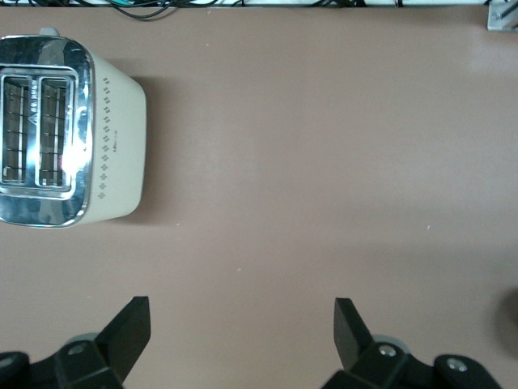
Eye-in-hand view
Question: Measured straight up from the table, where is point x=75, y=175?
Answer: approximately 17.3cm

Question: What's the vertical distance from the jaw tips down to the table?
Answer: approximately 39.6cm

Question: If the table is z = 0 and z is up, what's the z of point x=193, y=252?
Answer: approximately 0.0cm

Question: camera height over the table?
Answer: approximately 55.7cm

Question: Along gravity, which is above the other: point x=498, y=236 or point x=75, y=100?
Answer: point x=75, y=100

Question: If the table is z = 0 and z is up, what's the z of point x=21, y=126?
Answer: approximately 14.4cm

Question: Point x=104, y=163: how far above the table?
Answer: approximately 14.3cm

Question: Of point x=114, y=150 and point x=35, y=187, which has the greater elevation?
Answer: point x=35, y=187

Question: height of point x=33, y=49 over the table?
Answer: approximately 17.3cm

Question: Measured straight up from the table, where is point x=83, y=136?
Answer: approximately 17.3cm

